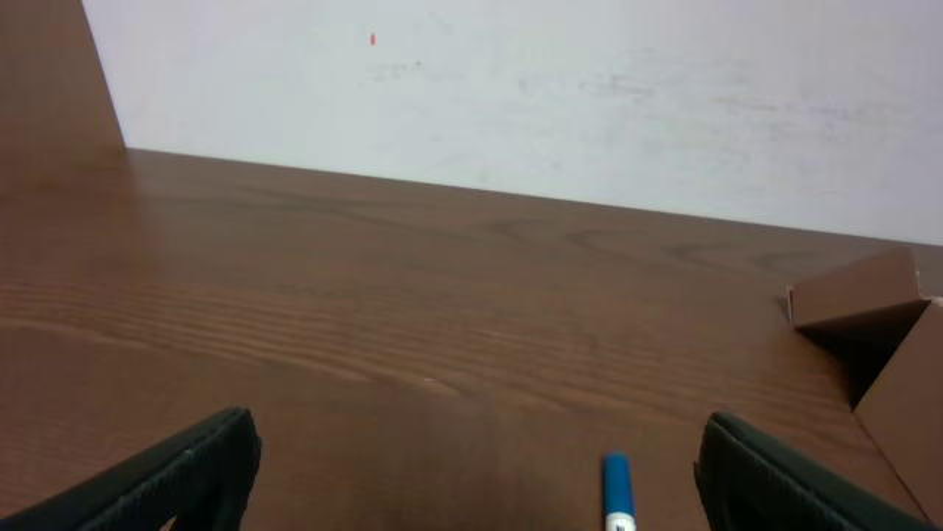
Q: vertical gripper-frame offset to the blue marker? Answer in inches. Just the number. Count down as positive.
A: 6.0
Q: Tell the distance of the fingers tips to the box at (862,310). Answer in inches. Just the number.
A: 14.4
Q: left or right of the gripper, the blue marker?
A: right
